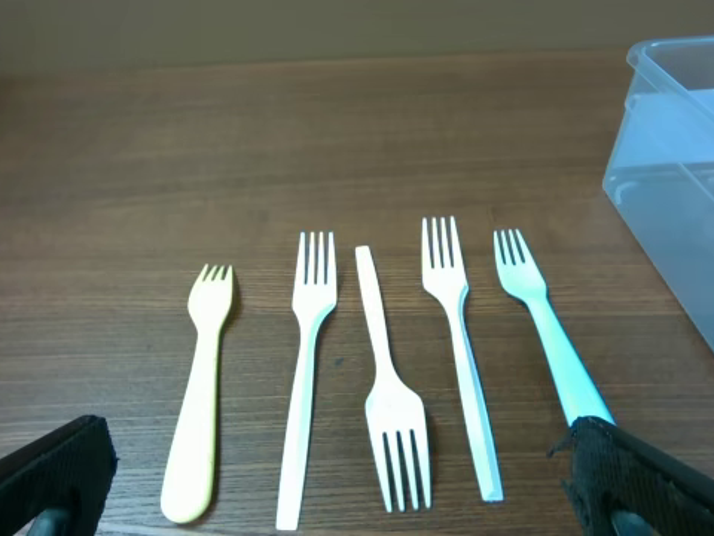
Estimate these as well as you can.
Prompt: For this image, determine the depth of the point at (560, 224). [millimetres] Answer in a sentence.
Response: The distance between the lens and the point at (560, 224) is 339 mm.

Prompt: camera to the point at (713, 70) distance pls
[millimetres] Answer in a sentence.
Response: The estimated depth of the point at (713, 70) from the camera is 313 mm.

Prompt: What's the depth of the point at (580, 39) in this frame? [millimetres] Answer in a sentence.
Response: The range from the camera to the point at (580, 39) is 551 mm.

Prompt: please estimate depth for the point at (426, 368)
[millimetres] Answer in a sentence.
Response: The range from the camera to the point at (426, 368) is 260 mm.

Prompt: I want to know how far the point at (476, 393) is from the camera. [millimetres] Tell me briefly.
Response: The depth of the point at (476, 393) is 245 mm.

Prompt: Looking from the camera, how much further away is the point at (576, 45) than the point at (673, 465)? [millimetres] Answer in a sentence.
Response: The depth gap between the point at (673, 465) and the farther point at (576, 45) is 483 mm.

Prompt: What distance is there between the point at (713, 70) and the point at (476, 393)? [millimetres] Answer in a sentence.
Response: The point at (476, 393) lies at a distance from the point at (713, 70) of about 263 mm.

